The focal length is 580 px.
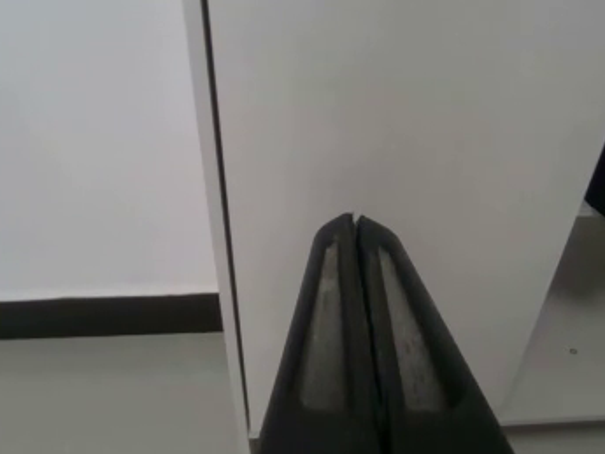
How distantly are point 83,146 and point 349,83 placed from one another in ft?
1.352

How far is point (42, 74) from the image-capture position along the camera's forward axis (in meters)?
0.583

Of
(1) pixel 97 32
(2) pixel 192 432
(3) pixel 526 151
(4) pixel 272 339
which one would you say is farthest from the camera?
(2) pixel 192 432

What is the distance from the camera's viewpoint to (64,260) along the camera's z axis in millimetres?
722

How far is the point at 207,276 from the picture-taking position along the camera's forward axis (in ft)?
2.444

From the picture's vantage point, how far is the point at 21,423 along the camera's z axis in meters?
0.693

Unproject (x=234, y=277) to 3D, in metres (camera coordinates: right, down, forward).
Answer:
(-0.046, 0.034, 0.387)

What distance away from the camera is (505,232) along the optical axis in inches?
15.40

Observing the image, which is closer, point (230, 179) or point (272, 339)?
point (230, 179)

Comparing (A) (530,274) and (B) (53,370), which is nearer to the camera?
(A) (530,274)

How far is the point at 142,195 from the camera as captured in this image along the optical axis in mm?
671

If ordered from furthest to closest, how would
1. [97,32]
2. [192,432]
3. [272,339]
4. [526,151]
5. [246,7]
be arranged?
[192,432], [97,32], [272,339], [526,151], [246,7]

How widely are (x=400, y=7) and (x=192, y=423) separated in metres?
0.560

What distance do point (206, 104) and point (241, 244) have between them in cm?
9.9

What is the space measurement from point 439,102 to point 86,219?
0.495 meters

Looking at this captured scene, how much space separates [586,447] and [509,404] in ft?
0.603

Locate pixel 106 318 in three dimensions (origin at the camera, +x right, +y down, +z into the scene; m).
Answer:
(-0.263, 0.123, 0.771)

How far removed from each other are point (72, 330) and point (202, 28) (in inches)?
23.91

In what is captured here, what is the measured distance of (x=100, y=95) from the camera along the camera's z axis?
1.964 ft

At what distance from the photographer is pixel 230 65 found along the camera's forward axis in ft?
0.982

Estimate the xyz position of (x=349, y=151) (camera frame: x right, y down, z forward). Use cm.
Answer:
(2.8, -4.4, 33.9)

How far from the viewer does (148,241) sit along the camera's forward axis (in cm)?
70.9
